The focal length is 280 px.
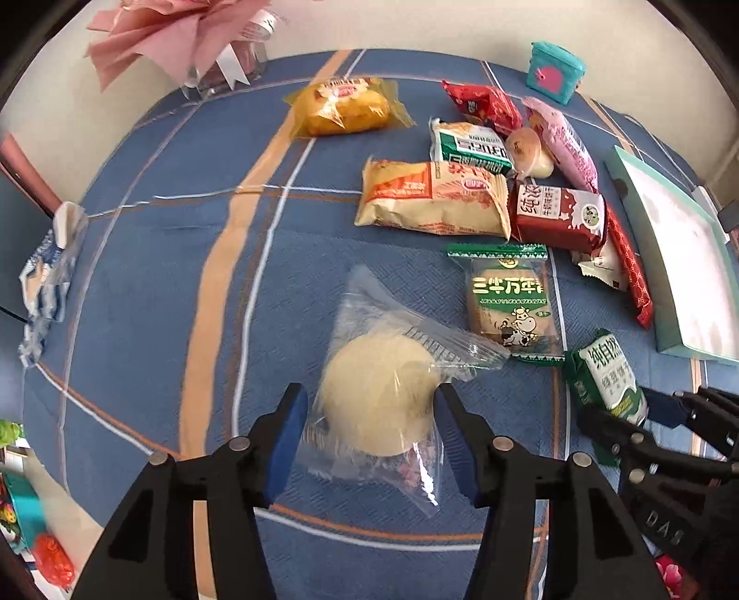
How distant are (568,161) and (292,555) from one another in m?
0.33

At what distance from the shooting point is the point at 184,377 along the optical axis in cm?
15.2

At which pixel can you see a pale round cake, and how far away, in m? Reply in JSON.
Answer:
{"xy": [379, 397], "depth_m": 0.106}

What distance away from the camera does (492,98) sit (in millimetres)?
175

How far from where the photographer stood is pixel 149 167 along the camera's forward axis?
0.24 meters

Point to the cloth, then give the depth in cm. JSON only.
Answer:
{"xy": [162, 300], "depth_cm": 17.0}

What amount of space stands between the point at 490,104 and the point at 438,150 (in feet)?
0.28

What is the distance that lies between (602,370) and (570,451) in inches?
2.15

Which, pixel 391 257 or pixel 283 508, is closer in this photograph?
pixel 283 508

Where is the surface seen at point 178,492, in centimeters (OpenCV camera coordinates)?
(-5.1, 4.7, 5.3)

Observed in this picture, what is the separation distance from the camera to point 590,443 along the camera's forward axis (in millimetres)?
125

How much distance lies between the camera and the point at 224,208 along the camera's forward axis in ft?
0.64

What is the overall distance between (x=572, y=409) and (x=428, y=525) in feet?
0.36

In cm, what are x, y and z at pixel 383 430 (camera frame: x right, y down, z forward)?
(0.6, 4.4, 10.5)

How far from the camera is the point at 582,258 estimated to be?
150 millimetres

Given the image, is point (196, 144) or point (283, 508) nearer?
point (283, 508)

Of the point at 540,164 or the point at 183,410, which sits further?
the point at 540,164

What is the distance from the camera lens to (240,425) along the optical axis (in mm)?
142

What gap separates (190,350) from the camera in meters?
0.16
